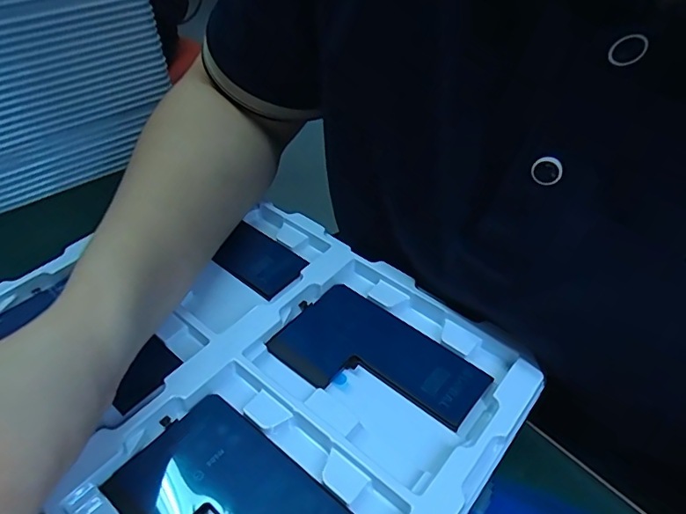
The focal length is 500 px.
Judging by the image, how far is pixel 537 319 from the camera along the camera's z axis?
0.240m

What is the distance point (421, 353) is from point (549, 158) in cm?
13.2

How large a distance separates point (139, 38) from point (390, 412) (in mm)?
321

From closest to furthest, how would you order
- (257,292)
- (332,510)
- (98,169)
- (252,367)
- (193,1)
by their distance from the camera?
1. (332,510)
2. (252,367)
3. (257,292)
4. (98,169)
5. (193,1)

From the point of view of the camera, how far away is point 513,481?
23.9cm

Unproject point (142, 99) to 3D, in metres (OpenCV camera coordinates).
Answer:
(-0.164, -0.128, 0.405)

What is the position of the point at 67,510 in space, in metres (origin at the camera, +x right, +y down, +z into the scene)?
(-0.119, 0.109, 0.213)

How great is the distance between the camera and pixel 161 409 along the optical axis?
24.7 centimetres

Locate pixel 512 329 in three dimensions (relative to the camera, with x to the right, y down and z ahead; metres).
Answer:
(0.090, 0.038, 0.262)

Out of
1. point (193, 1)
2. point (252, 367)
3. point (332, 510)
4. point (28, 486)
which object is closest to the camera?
point (28, 486)

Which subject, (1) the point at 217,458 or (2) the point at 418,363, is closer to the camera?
(1) the point at 217,458

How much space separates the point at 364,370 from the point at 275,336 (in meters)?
0.055

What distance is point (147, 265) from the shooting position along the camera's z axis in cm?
24.4

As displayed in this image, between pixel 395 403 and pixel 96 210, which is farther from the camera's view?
pixel 96 210

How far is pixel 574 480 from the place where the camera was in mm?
243

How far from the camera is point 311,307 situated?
0.302 metres

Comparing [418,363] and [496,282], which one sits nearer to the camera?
[496,282]

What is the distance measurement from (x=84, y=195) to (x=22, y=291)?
0.442 ft

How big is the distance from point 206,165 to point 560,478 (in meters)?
0.258

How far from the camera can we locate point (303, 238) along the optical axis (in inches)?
13.56

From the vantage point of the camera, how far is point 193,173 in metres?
0.295

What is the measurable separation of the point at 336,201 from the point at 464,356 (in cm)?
12.8

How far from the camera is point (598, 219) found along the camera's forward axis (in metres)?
0.198
